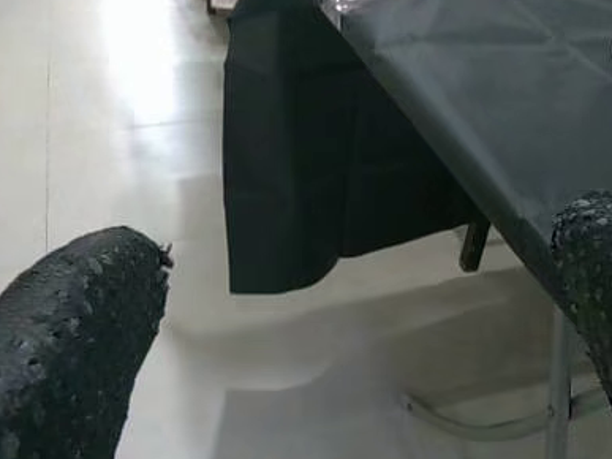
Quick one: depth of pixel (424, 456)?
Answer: Approx. 100.0 centimeters.
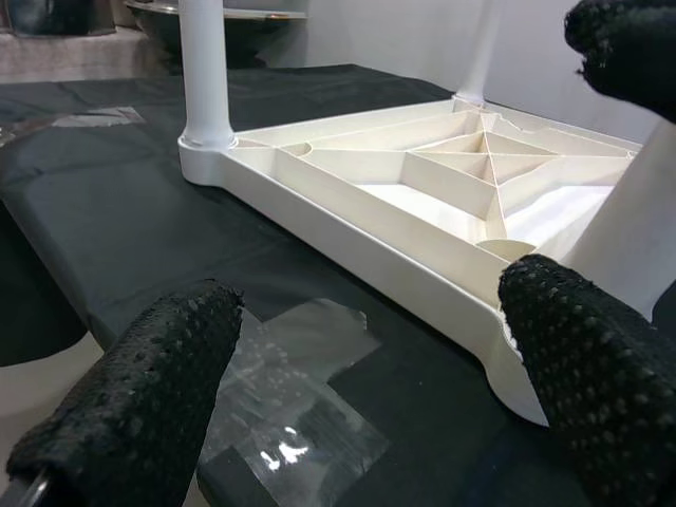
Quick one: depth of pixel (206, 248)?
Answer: Approx. 34.1 centimeters.
